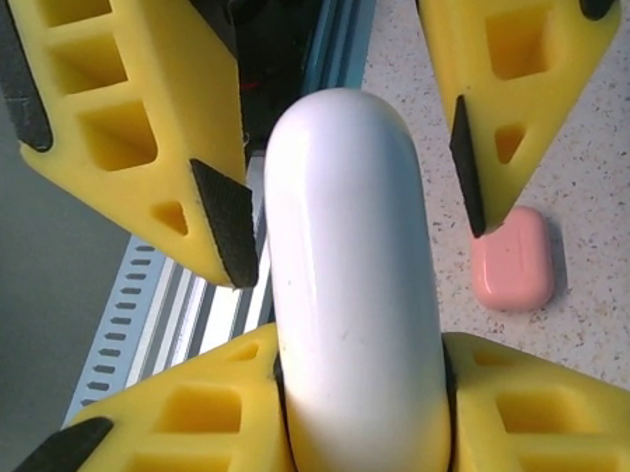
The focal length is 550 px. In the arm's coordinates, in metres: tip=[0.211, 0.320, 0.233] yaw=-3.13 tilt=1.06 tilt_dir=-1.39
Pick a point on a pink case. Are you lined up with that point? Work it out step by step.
Pink case: pixel (517, 261)
Where the gripper would land if it went straight down: (372, 360)
Gap right in the picture ≈ 0.023 m
Gap up in the picture ≈ 0.093 m
Picture right, in the arm's axes = (cos(yaw), sin(yaw)) = (cos(-3.13), sin(-3.13)) = (-1.000, -0.012)
Picture up, in the arm's axes = (-sin(yaw), cos(yaw)) = (0.012, -1.000)
Move = gap right · picture right + gap up · picture up = 0.023 · (-1.000, -0.012) + 0.093 · (0.012, -1.000) = (-0.022, -0.093) m
New position = tip + move = (0.211, 0.320) + (-0.022, -0.093) = (0.189, 0.227) m
Distance to move = √((-0.022)² + (-0.093)²) = 0.096 m
Lined up (within 0.02 m)? 0.096 ≥ 0.02, so no
